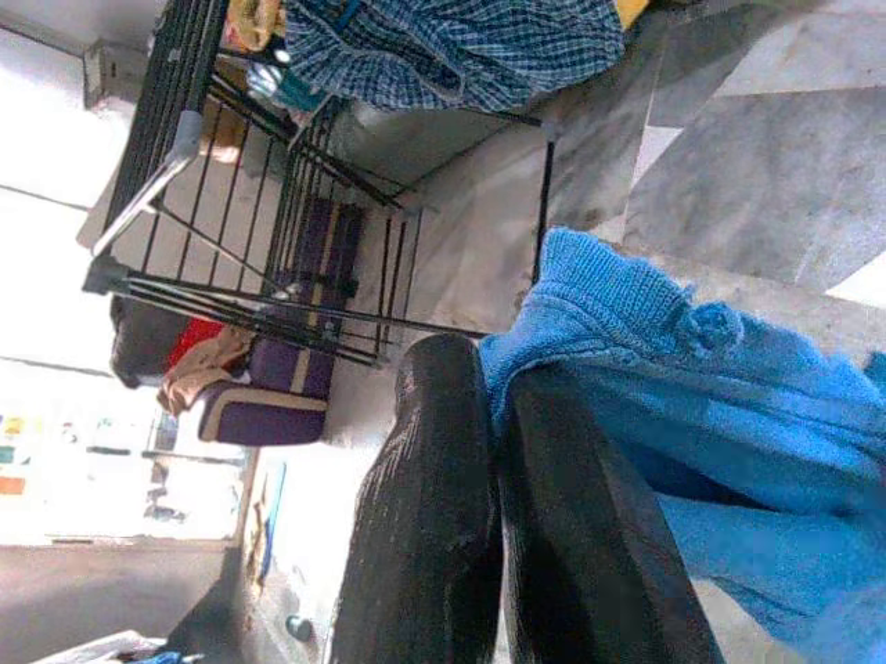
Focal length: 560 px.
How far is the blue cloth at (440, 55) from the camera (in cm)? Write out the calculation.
True size ≈ 47.1 cm
Edge pixels: (291, 55), (620, 55)
Size in pixels = 620 − 291 = 329 px
Depth = focal length × true size / size in pixels = 560 × 47.1 / 329 = 80.2 cm
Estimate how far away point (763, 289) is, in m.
0.831
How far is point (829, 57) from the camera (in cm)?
83.0
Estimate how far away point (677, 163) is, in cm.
101.7
